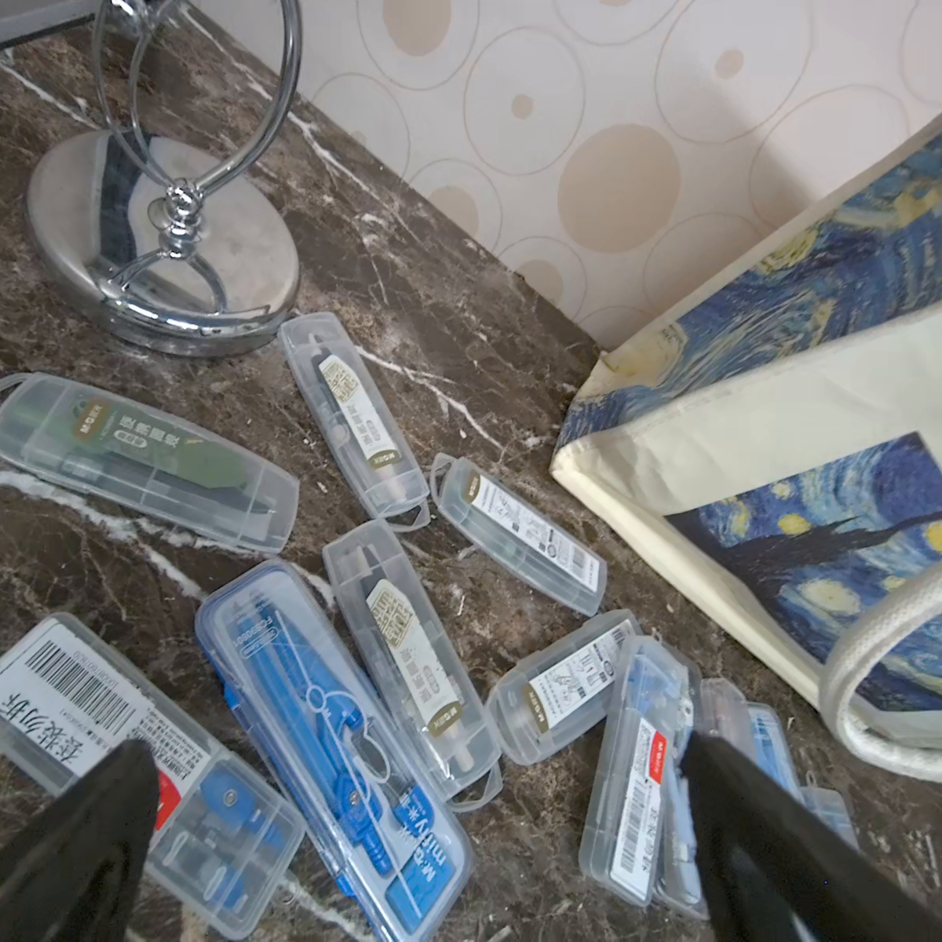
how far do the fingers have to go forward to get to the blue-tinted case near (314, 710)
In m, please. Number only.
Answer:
0.096
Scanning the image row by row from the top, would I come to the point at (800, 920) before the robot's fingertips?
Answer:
no
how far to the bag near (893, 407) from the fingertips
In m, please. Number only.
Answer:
0.290
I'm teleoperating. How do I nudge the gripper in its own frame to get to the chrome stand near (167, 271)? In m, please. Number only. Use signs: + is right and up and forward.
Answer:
-0.135, 0.049, 0.237
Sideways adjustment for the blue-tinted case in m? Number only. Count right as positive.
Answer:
-0.044
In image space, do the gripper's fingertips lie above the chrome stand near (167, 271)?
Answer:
no
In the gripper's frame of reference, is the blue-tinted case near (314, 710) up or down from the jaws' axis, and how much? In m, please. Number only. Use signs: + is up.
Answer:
-0.100
